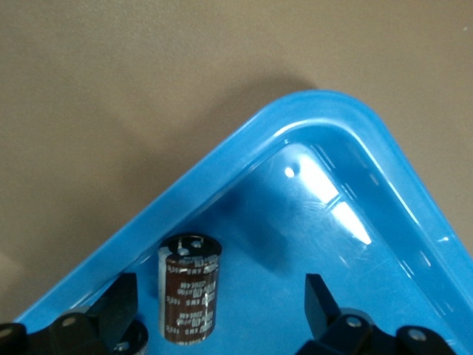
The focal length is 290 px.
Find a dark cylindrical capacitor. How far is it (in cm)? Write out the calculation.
Position in the image: (189, 257)
Opposite edges: (159, 289), (216, 289)
Apparent size = 216 - 159 = 57 px
Actual size ≈ 2.6 cm
Distance from the camera = focal length * actual size / apparent size = 290 * 2.6 / 57 = 13.2 cm
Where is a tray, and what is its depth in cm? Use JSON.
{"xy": [311, 190], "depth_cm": 14.8}
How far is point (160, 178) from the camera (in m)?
0.14
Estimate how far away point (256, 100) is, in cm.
13.8
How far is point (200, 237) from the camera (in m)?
0.14
